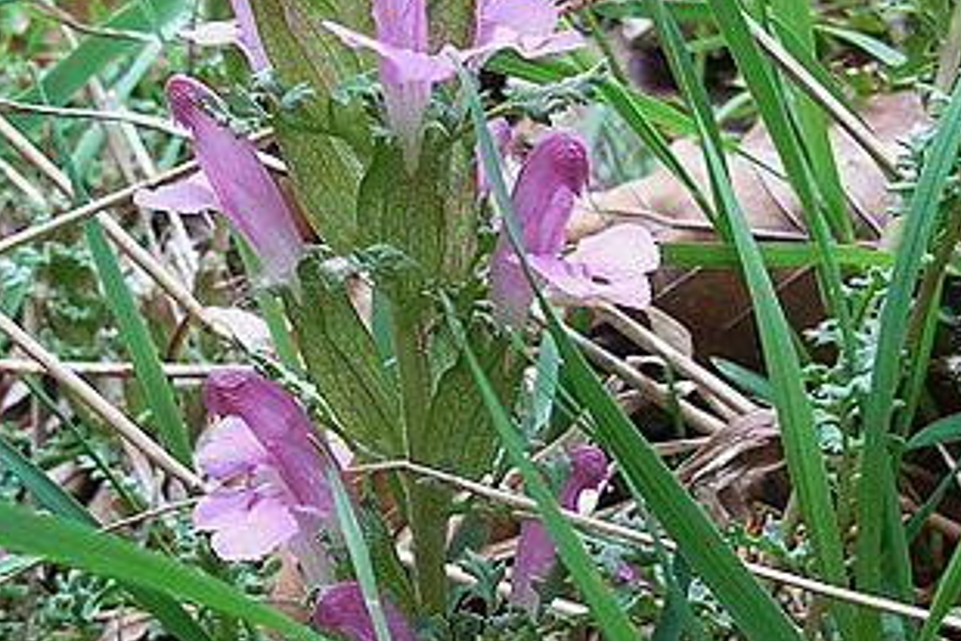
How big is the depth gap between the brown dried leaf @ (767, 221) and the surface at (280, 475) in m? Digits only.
0.087

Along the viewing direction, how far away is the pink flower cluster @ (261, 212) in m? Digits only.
0.295

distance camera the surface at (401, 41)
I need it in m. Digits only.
0.276

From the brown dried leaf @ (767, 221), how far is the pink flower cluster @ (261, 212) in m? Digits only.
0.107

